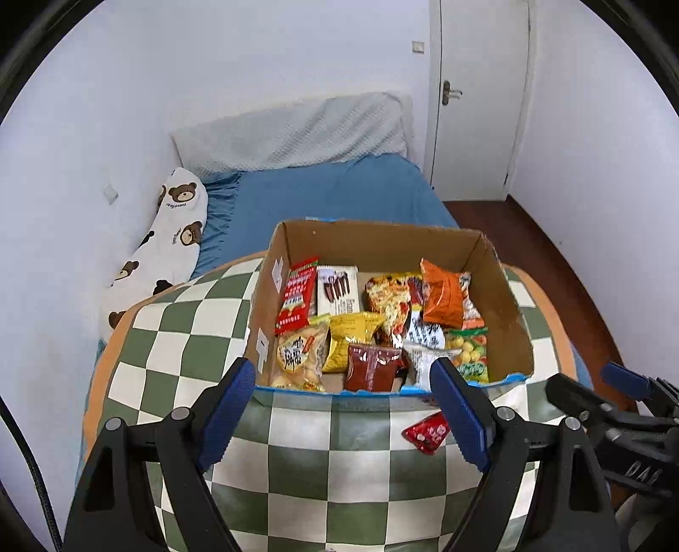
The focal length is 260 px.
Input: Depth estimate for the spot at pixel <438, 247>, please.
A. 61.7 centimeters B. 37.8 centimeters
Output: B.
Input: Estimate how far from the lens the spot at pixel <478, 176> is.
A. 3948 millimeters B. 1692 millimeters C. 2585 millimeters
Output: B.
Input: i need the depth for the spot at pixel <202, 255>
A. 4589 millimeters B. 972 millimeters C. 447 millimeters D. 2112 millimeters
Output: B.
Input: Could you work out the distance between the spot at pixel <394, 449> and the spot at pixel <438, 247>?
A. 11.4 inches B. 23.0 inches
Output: A.
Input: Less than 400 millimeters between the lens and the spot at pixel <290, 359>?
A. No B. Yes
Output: B.
